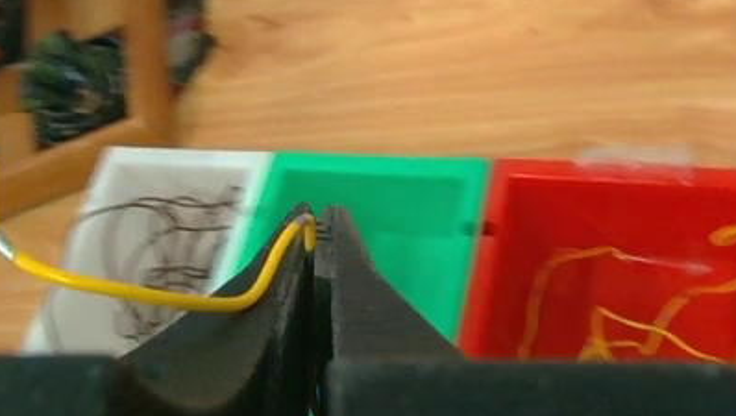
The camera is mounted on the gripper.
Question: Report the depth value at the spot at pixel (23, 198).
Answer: That's 58.2 centimeters.

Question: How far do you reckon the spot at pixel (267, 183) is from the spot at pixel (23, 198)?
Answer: Approximately 26.5 centimeters.

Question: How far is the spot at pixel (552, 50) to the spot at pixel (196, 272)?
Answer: The distance is about 25.5 centimeters.

